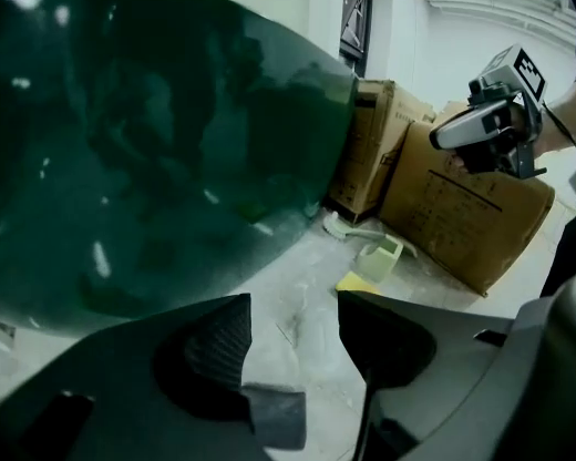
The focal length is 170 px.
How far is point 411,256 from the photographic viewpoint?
1.823 ft

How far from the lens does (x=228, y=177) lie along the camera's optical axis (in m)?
0.213

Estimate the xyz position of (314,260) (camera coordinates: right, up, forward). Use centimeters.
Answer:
(8.4, -9.9, 53.7)

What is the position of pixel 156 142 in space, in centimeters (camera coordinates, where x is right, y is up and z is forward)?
(-12.4, 7.9, 12.1)

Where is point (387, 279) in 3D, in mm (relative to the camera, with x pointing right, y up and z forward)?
(315, -164, 484)

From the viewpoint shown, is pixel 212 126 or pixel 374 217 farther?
pixel 374 217

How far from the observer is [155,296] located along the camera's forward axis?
0.227m

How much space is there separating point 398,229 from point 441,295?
1.020 feet

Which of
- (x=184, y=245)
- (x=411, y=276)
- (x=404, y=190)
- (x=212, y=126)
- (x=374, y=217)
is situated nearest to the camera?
(x=212, y=126)

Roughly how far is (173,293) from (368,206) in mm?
693

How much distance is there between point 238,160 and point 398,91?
0.512 meters

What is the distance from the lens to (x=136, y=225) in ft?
0.491

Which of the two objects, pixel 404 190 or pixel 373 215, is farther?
pixel 373 215

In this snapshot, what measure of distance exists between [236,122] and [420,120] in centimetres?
74.2

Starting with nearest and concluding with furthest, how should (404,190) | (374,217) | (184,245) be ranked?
1. (184,245)
2. (404,190)
3. (374,217)

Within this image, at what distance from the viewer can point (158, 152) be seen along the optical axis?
12.8 centimetres

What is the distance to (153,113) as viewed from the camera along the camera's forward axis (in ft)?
0.336

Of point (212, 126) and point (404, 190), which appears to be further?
point (404, 190)

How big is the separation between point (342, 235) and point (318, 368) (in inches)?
17.09

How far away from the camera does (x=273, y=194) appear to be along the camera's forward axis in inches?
12.37

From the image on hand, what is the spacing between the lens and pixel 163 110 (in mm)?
107

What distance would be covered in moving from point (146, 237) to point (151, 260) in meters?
0.041

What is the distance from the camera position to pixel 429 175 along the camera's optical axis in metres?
0.458
